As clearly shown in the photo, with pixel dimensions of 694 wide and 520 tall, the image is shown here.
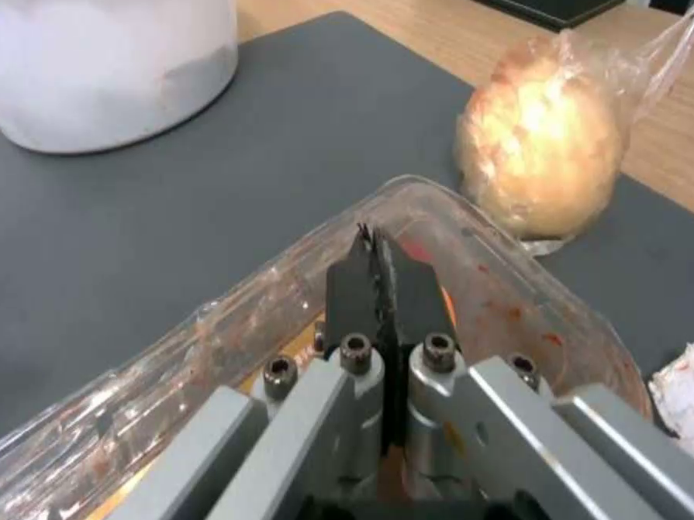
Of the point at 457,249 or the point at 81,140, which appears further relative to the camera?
the point at 81,140

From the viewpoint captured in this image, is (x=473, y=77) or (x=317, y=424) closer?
(x=317, y=424)

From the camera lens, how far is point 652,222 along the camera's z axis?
192 mm

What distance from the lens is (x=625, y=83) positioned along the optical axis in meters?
0.178

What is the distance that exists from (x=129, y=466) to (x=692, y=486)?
160mm

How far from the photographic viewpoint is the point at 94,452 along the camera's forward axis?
0.462 ft

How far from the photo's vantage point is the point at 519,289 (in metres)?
0.172

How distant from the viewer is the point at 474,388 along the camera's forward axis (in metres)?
0.078

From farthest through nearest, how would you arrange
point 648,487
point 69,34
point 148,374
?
point 69,34, point 148,374, point 648,487

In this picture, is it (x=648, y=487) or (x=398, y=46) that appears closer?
(x=648, y=487)

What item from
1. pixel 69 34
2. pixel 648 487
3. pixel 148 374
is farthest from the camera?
pixel 69 34

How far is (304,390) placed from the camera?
0.250 feet

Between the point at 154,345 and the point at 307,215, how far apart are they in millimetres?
91

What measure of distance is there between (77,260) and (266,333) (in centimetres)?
12.0

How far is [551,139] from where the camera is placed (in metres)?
0.172

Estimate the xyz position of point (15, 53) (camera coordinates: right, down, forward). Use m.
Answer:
(-0.190, -0.089, 0.211)

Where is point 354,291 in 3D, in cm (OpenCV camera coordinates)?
(0.2, 0.7, 11.4)

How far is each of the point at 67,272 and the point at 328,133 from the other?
16.6cm

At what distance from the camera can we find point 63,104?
9.14 inches

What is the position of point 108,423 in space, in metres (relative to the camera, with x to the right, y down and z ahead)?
(-0.094, 0.049, 0.147)

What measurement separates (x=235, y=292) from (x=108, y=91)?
0.145m

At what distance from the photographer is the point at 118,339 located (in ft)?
0.563

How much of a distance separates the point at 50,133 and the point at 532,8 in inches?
16.01
